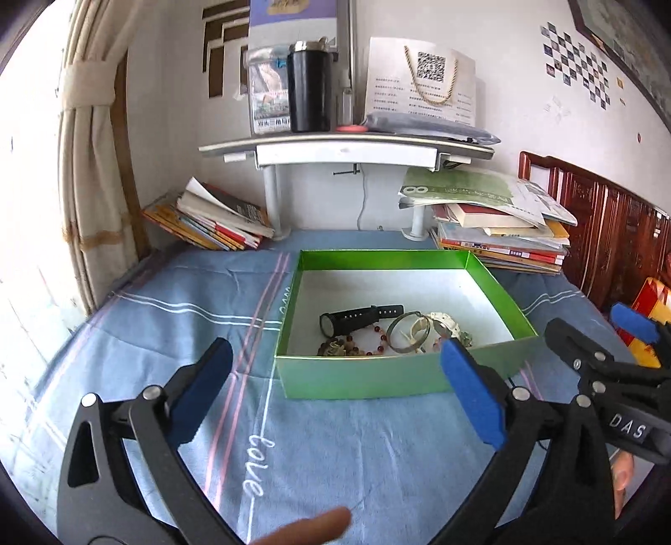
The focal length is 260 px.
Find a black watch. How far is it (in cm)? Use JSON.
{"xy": [334, 324], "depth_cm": 30.8}
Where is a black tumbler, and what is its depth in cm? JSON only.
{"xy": [308, 61], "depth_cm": 29.6}
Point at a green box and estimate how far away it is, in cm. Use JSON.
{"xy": [451, 278], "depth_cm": 39.9}
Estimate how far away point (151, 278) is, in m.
0.445
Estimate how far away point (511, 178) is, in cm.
44.7
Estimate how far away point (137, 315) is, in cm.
34.5
